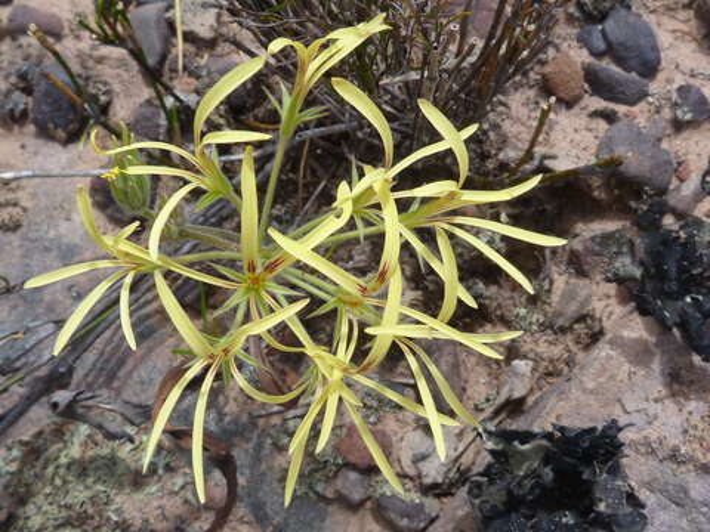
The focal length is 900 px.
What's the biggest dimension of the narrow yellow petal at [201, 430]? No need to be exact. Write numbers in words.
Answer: Twenty-three millimetres.
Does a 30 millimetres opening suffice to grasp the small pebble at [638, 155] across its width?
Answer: Yep.
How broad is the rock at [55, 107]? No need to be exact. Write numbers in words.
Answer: Eleven millimetres.
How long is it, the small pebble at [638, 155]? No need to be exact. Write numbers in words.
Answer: Nineteen millimetres.
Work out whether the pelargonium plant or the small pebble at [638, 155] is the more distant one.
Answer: The small pebble.
